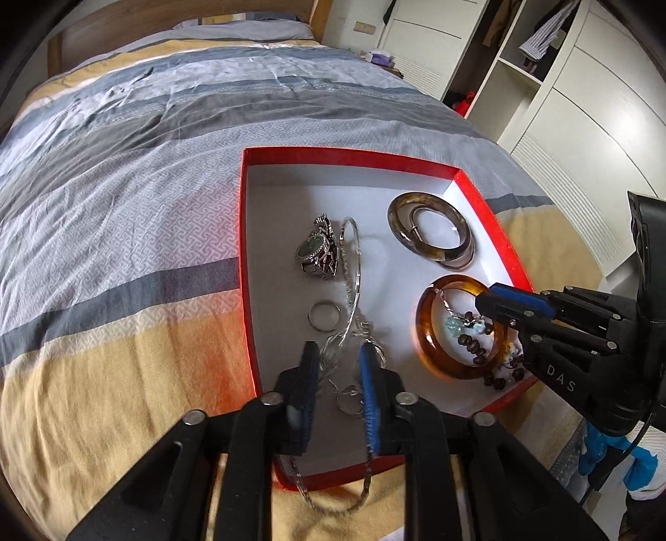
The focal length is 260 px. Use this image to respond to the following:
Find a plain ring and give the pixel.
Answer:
(324, 316)

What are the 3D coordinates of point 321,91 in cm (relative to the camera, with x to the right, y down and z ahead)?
(-3.0, -34.1, 36.3)

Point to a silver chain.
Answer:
(333, 354)

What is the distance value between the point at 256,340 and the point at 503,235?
0.210 m

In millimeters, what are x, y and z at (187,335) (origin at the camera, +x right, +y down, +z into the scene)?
(-82, 28, 121)

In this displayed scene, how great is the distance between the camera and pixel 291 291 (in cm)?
15.4

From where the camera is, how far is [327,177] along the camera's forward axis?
200mm

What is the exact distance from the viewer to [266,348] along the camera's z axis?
0.436 feet

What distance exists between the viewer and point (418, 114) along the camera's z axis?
40.5 cm

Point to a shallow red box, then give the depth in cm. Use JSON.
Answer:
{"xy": [244, 232], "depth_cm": 13.0}

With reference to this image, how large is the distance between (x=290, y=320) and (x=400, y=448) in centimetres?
9.9

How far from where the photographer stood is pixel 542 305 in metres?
0.134

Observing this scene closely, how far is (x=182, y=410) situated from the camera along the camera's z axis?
0.325 ft

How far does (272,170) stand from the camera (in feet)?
0.589

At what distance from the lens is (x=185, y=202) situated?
0.554ft

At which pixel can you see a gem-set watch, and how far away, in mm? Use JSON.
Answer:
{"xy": [317, 249], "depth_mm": 161}

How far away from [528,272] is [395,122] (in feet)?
0.916

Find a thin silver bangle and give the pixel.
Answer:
(354, 266)

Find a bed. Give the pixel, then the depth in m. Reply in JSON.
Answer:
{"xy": [124, 217], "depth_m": 0.149}

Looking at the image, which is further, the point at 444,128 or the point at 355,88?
the point at 355,88

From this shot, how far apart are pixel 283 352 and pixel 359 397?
4.9 centimetres

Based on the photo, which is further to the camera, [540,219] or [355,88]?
[355,88]

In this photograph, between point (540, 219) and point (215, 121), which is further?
point (540, 219)
